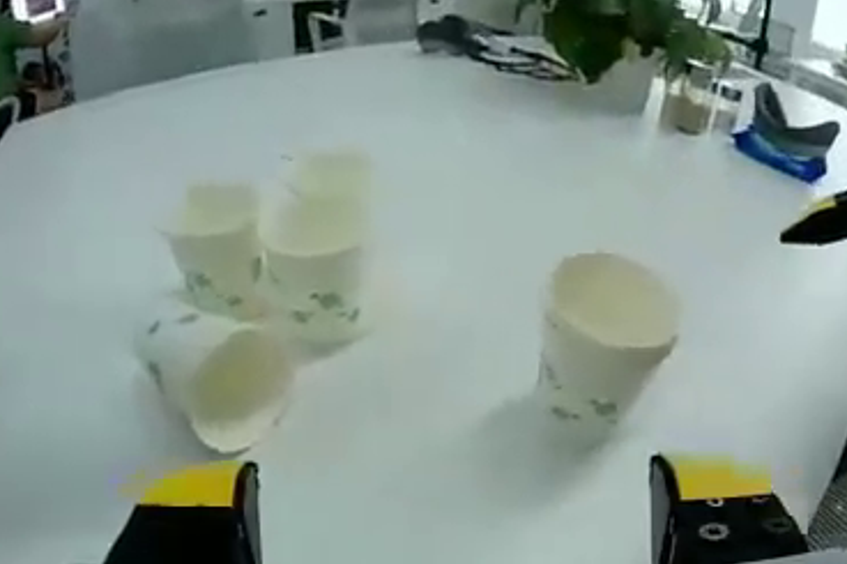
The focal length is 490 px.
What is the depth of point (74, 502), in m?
0.181
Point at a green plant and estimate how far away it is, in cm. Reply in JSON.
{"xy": [606, 10], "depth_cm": 68.3}
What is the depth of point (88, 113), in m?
0.722
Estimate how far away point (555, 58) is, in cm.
115.6
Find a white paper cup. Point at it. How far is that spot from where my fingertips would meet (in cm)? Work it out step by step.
Where the fingertips would meet: at (441, 421), depth ≈ 12.4 cm
White paper cup: at (314, 233), depth ≈ 28.6 cm
Forward = object depth − fingertip depth = 28.6 − 12.4 = 16.2 cm
Right of the fingertips ≈ -8.0 cm
Down from the fingertips ≈ -5.1 cm
Total distance = √(forward² + right² + down²) = √(16.2² + (-8.0)² + (-5.1)²) = 18.8 cm
